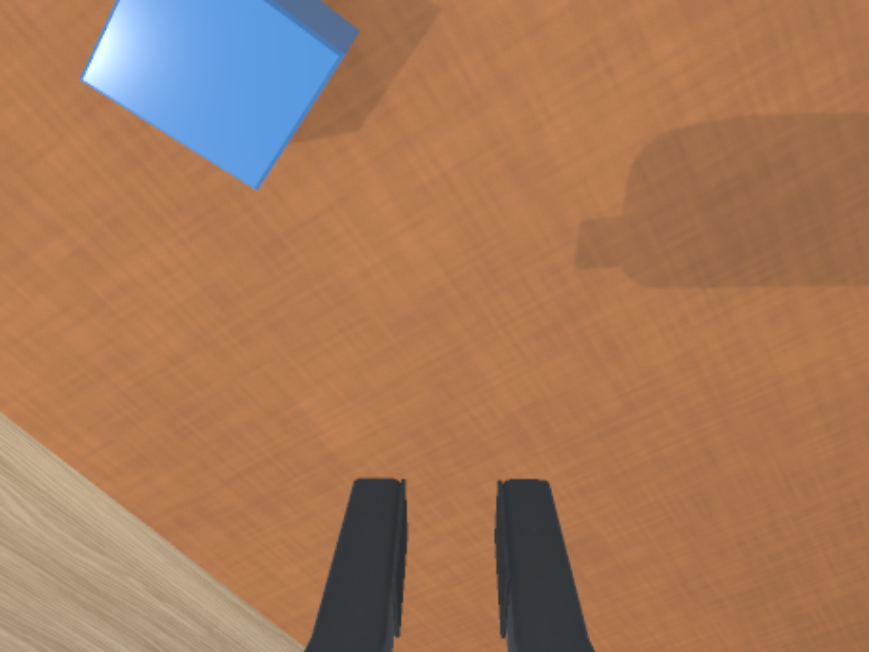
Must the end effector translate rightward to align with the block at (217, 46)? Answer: No.
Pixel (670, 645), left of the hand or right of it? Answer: Right.
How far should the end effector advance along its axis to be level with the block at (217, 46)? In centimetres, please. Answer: Roughly 5.6 centimetres.
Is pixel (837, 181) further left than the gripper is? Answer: No.
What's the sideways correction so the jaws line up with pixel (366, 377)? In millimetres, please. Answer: 30 millimetres left.
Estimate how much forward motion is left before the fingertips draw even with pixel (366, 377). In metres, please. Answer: Roughly 0.093 metres.
